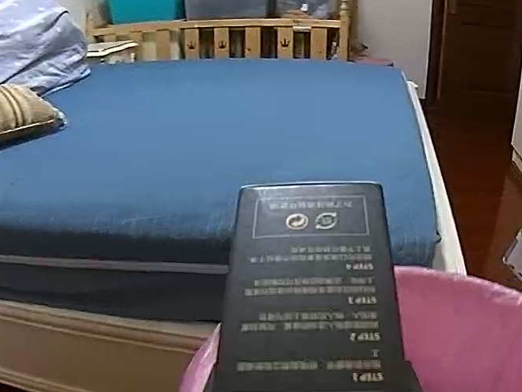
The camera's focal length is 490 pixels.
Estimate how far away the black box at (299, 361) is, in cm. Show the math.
True span: about 3.9 cm
Edges: (216, 360), (408, 364)
Span in the image = sqrt((408 - 216)^2 + (364 - 360)^2) = 192 px
Depth = focal length * true span / span in the image = 490 * 3.9 / 192 = 10.0 cm
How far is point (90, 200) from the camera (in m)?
0.765
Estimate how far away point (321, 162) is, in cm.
93.6
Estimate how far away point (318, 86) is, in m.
1.548
